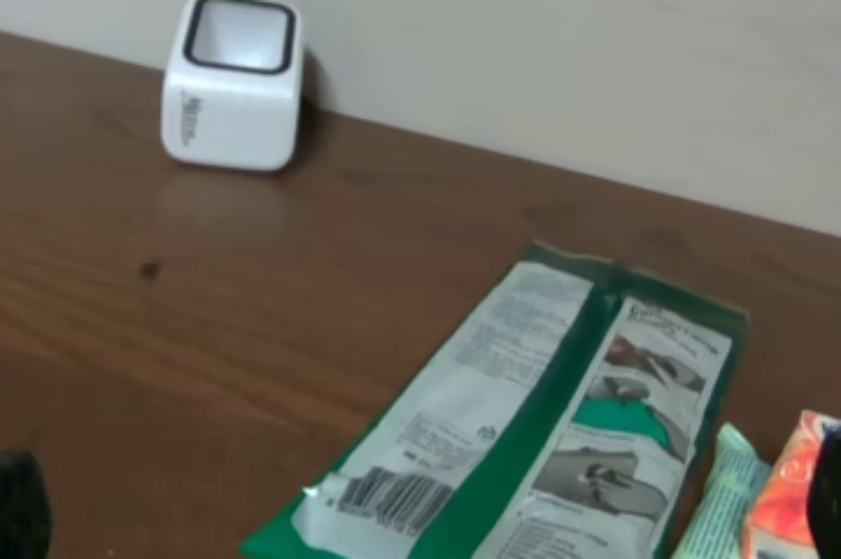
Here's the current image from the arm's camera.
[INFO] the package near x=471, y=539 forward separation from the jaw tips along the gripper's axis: 4.9 in
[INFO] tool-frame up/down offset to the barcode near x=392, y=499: down: 5.4 in
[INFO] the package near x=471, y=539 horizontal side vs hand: right
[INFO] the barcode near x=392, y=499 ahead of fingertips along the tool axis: 5.6 in
